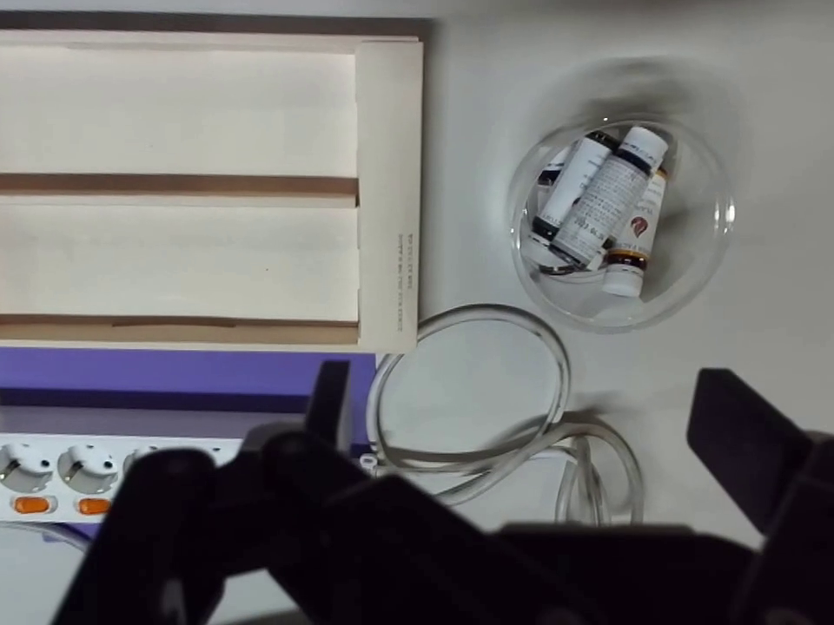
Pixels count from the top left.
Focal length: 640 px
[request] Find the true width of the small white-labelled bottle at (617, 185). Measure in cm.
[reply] 2.6
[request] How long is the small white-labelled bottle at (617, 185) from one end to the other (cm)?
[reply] 7.9
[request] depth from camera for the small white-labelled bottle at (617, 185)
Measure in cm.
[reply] 33.4
